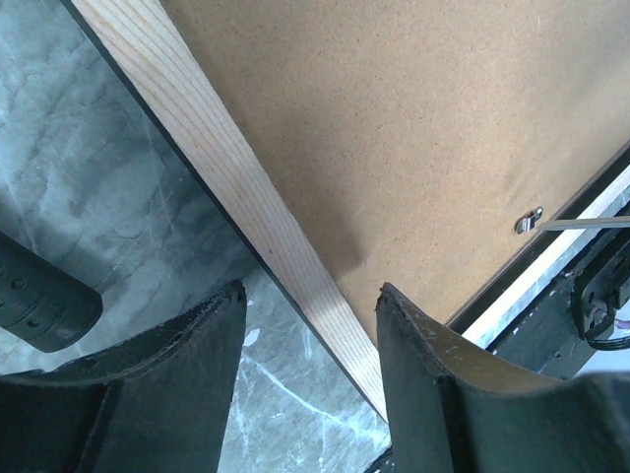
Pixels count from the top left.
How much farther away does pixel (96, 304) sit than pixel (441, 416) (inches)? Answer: Approximately 1.9 inches
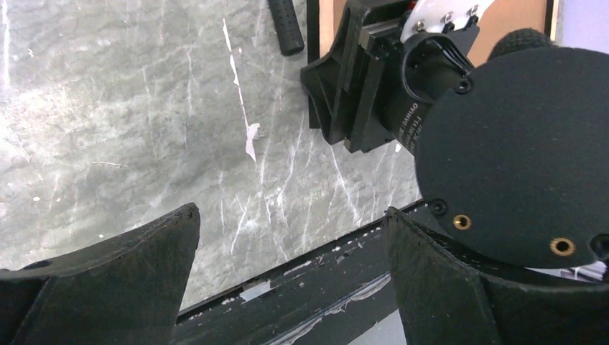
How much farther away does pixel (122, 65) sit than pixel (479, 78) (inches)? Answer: Approximately 4.8 inches
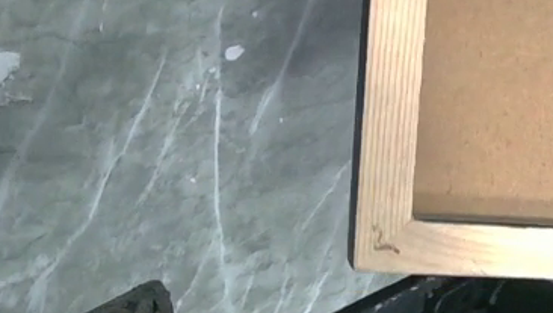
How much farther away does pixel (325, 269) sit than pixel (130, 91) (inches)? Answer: Approximately 4.1 inches
